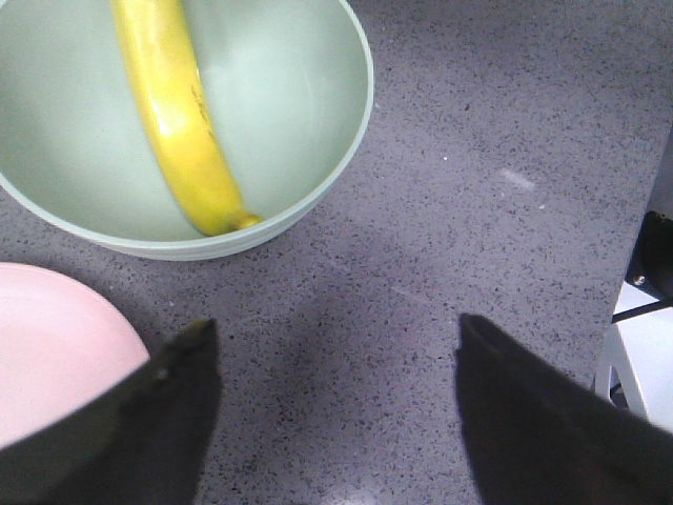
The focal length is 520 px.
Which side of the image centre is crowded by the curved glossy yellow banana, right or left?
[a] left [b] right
[a]
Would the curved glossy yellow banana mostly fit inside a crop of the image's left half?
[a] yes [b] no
[a]
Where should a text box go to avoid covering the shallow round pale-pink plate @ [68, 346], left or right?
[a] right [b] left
[a]
